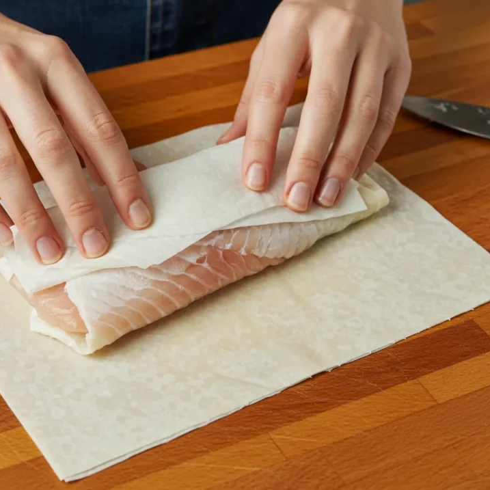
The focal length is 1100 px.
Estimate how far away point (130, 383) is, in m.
0.481
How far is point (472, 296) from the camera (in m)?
0.520
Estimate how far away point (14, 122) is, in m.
0.487
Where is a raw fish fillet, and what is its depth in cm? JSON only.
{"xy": [179, 275], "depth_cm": 50.7}
